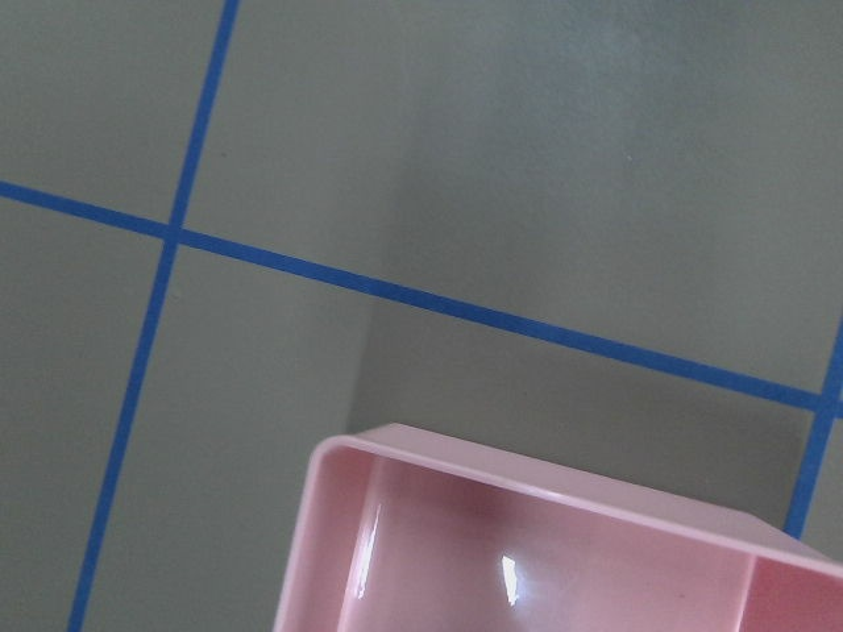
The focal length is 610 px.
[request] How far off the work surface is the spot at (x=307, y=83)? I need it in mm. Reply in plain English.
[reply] Its height is 0 mm.
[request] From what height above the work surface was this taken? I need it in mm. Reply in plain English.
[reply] It's 368 mm up.
